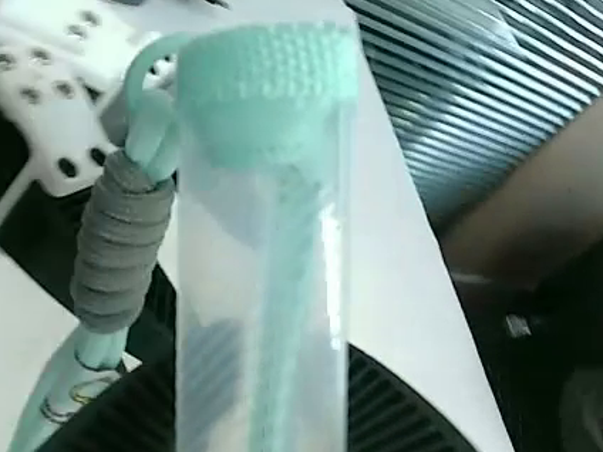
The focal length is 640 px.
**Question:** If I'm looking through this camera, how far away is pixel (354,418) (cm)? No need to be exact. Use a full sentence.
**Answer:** The range from the camera to pixel (354,418) is 11 cm.

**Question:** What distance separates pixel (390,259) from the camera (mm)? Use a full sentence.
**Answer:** The z-distance from the camera to pixel (390,259) is 640 mm.

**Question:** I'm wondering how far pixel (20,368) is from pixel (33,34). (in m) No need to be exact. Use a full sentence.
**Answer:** Between pixel (33,34) and pixel (20,368), the distance is 0.25 m.

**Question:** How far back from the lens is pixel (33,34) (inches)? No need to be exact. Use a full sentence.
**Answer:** Along the camera's viewing axis, pixel (33,34) is 7 in out.

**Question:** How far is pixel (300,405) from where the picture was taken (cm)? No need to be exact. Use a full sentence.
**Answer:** The depth of pixel (300,405) is 10 cm.

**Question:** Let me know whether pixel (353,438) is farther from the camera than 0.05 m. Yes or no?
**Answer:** yes

